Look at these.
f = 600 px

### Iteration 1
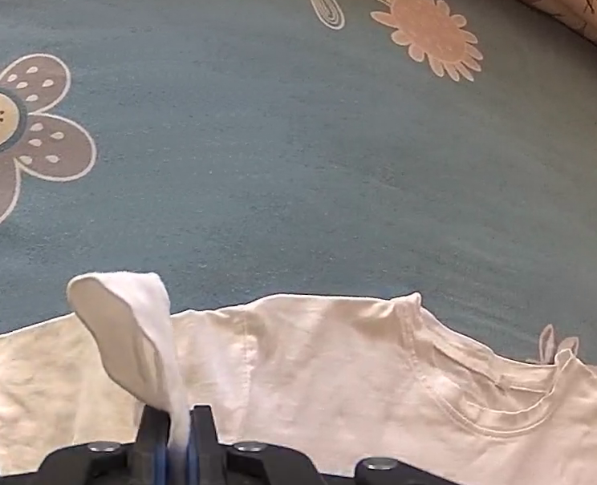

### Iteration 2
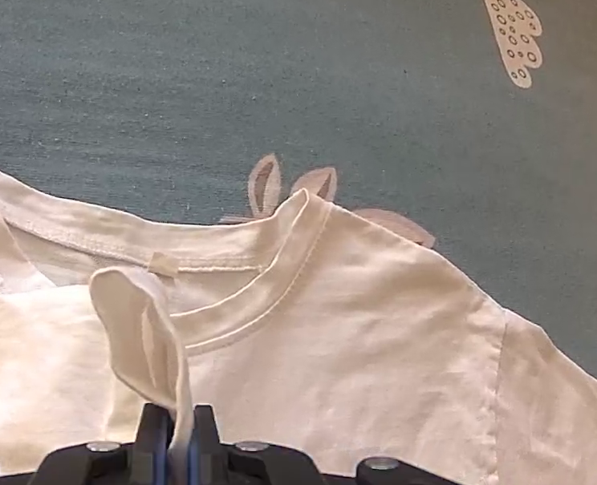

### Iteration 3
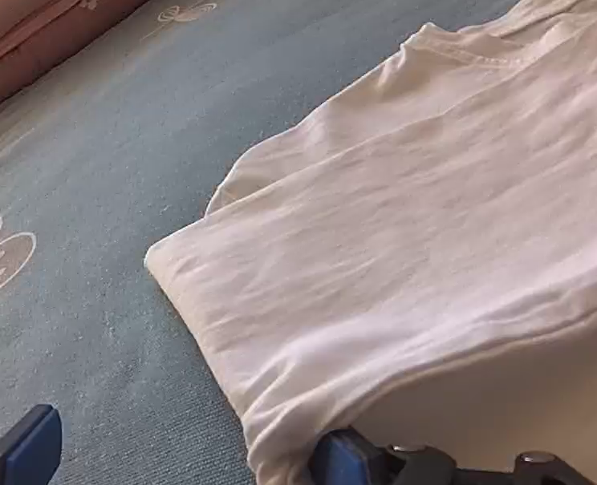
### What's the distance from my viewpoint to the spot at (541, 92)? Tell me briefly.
The depth is 9.2 in.

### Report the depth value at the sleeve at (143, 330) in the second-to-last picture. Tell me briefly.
That's 5.7 in.

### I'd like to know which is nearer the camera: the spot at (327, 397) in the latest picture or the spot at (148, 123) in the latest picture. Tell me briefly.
The spot at (327, 397) in the latest picture sits closer.

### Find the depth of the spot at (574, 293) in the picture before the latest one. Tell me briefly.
Looks like 15.5 in.

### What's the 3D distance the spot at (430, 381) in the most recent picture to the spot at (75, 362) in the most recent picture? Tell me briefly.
Close to 6.6 in.

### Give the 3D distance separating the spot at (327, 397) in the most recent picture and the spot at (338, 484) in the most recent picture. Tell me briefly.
approx 0.8 in

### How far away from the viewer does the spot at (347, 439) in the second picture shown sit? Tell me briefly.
About 11.3 in from the camera.

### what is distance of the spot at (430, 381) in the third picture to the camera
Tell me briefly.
The spot at (430, 381) in the third picture sits about 5.2 in away.

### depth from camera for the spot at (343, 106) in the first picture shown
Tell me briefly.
Somewhere near 20.9 in.

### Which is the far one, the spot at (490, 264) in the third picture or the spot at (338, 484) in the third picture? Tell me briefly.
I'd go with the spot at (490, 264) in the third picture.

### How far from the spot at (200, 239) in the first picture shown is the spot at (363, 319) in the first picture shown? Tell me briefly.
It comes to 5.3 in.

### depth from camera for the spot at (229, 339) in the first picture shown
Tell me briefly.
Approximately 15.3 in.

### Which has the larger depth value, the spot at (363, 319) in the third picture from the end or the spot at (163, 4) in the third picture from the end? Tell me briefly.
the spot at (163, 4) in the third picture from the end

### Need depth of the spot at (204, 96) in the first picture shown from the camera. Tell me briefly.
It's roughly 18.8 in from the lens.

